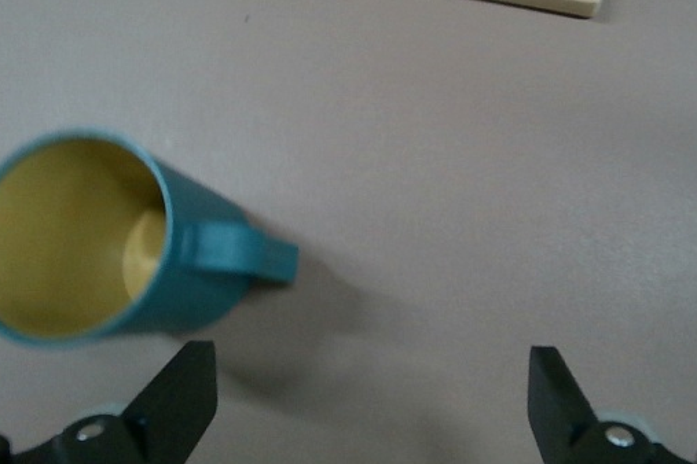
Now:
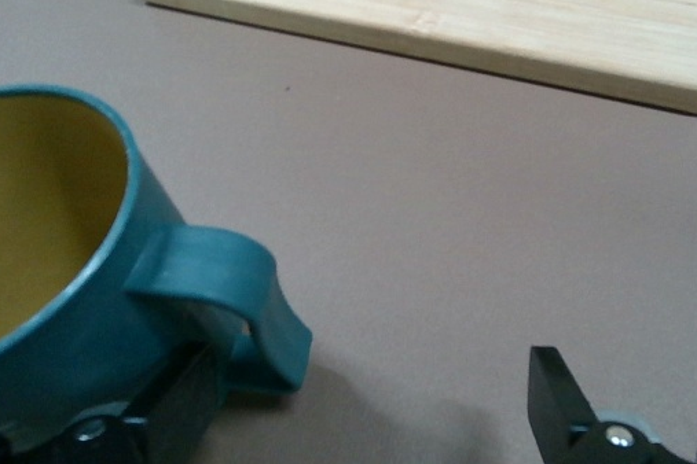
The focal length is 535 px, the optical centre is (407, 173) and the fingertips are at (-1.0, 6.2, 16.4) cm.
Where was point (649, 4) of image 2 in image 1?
out of view
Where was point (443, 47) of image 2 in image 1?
out of view
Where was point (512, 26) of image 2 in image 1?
out of view
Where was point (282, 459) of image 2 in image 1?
[292, 317]
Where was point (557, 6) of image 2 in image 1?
out of view
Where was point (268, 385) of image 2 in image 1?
[271, 282]
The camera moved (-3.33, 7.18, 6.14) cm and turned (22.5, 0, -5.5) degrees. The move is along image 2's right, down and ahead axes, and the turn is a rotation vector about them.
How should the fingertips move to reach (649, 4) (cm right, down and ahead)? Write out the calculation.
In image 1: out of view, so can't triangulate
Depth by eye ≈ 28.0 cm
Right of the camera = (x - centre x) * depth / focal length = (649 - 407) * 28.0 / 535 = 12.7 cm
Down from the camera = (y - centre y) * depth / focal length = (4 - 173) * 28.0 / 535 = -8.8 cm
From the fingertips = (right, down, depth) - fingertips = (12.7, -8.8, 28.0) - (-1.0, 6.2, 16.4) = (13.7, -15.0, 11.6) cm
Is that point where the fingertips would close? no
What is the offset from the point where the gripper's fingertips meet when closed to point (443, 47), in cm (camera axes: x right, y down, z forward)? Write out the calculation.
In image 1: out of view, so can't triangulate
Depth by eye ≈ 27.6 cm
Right of the camera = (x - centre x) * depth / focal length = (443 - 407) * 27.6 / 535 = 1.9 cm
Down from the camera = (y - centre y) * depth / focal length = (47 - 173) * 27.6 / 535 = -6.5 cm
From the fingertips = (right, down, depth) - fingertips = (1.9, -6.5, 27.6) - (-1.0, 6.2, 16.4) = (2.9, -12.7, 11.2) cm
Is that point where the fingertips would close? no
